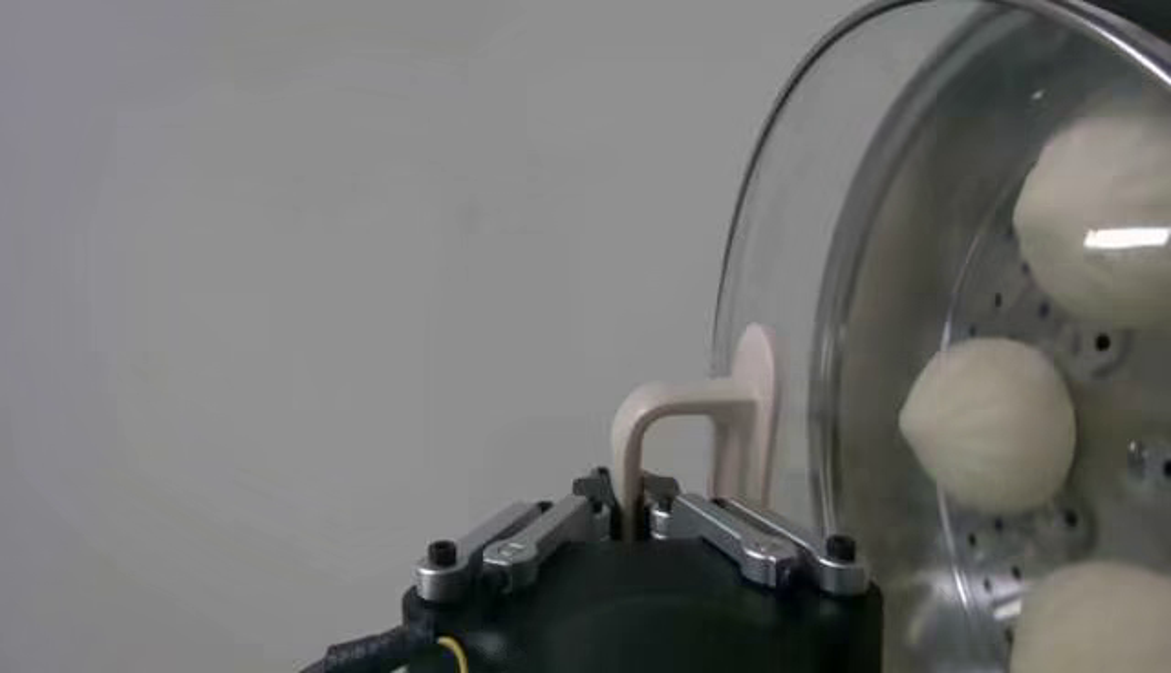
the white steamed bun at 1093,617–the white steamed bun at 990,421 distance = 8 centimeters
